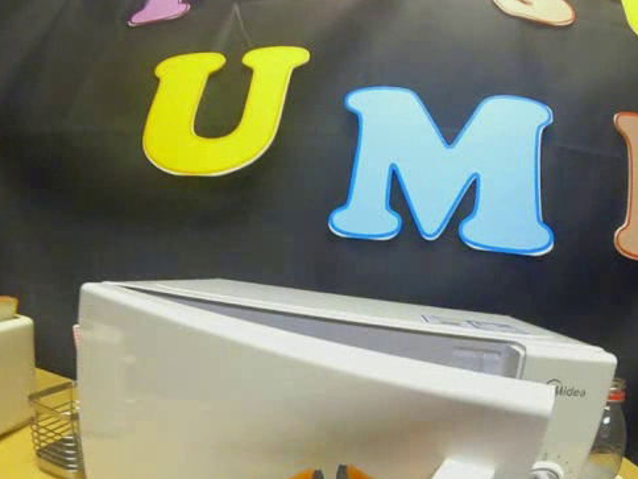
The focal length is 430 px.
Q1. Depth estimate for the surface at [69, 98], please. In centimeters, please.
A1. About 80.6 centimeters from the camera.

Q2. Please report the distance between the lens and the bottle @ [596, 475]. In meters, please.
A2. Around 0.236 meters.

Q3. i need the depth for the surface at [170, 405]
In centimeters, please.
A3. Somewhere near 20.1 centimeters.

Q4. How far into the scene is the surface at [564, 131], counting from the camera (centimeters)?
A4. Its depth is about 62.3 centimeters.

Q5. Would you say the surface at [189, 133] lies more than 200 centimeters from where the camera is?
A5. No

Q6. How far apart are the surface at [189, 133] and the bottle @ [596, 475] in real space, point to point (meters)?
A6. Straight line: 0.795 meters.

